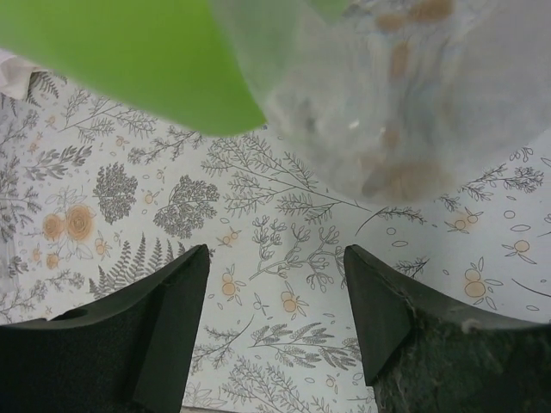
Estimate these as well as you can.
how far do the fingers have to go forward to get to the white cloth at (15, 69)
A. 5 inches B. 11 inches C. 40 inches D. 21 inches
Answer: B
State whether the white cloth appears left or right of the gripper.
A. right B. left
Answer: B
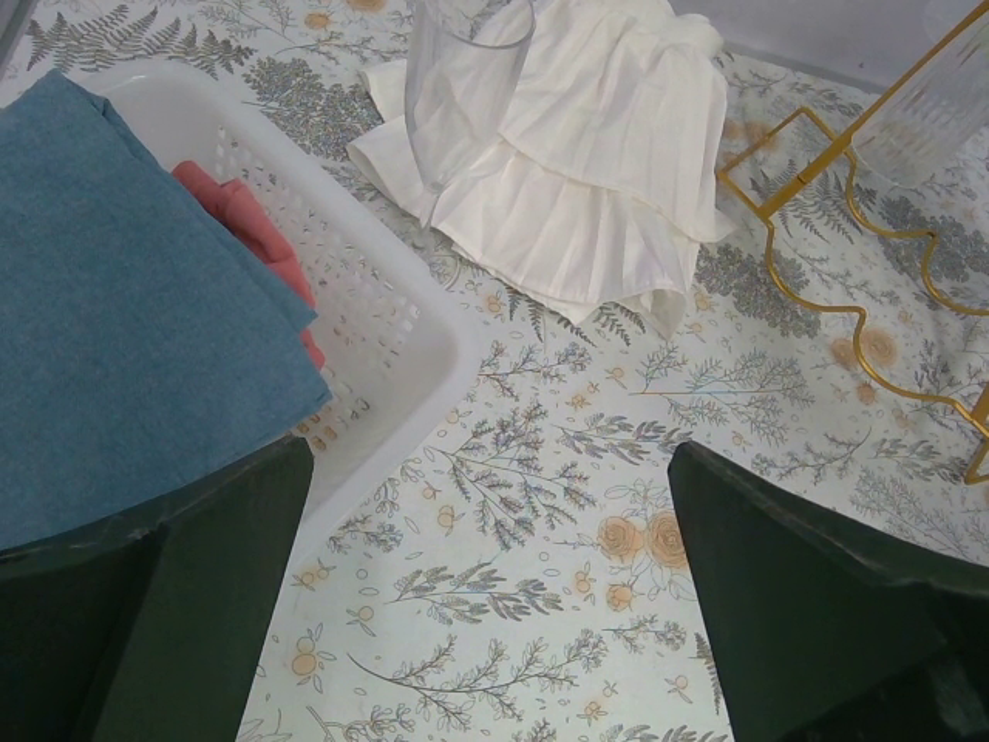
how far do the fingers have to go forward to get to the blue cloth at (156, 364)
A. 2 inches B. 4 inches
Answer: B
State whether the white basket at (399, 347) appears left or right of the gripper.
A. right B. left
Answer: B
